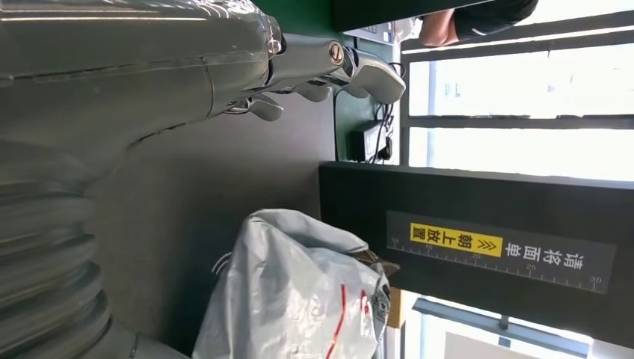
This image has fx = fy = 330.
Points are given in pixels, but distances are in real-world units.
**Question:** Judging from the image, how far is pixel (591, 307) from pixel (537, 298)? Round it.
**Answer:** 4 centimetres

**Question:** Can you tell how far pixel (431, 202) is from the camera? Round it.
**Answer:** 33 centimetres

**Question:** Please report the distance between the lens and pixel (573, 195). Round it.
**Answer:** 26 centimetres

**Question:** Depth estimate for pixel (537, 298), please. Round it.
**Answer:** 29 centimetres

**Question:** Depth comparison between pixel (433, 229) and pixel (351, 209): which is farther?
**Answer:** Pixel (351, 209)

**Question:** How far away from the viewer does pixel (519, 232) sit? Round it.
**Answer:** 28 centimetres

